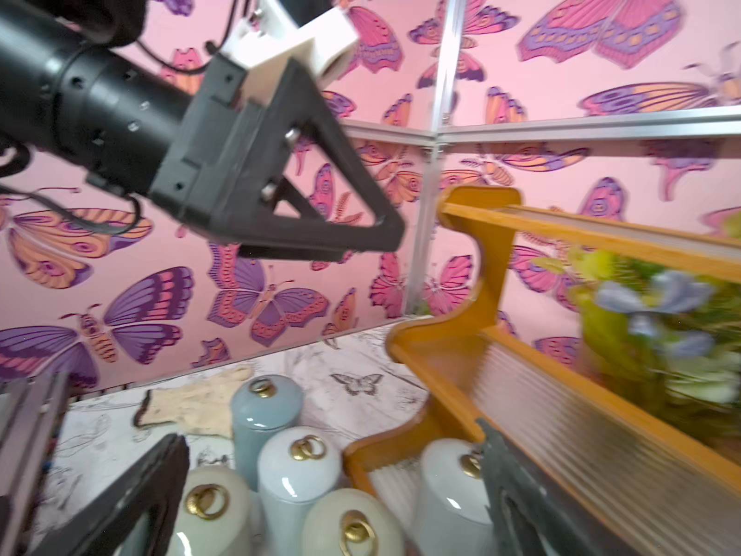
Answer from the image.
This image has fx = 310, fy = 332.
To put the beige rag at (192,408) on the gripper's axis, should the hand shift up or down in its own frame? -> down
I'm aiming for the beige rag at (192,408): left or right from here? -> left
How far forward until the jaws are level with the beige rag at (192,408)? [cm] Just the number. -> 24.2
